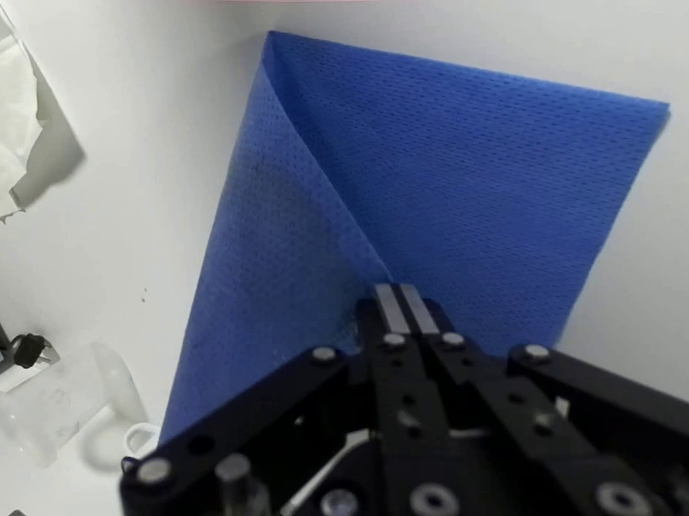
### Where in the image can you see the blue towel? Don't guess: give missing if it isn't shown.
(421, 193)

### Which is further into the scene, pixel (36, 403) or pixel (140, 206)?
Pixel (36, 403).

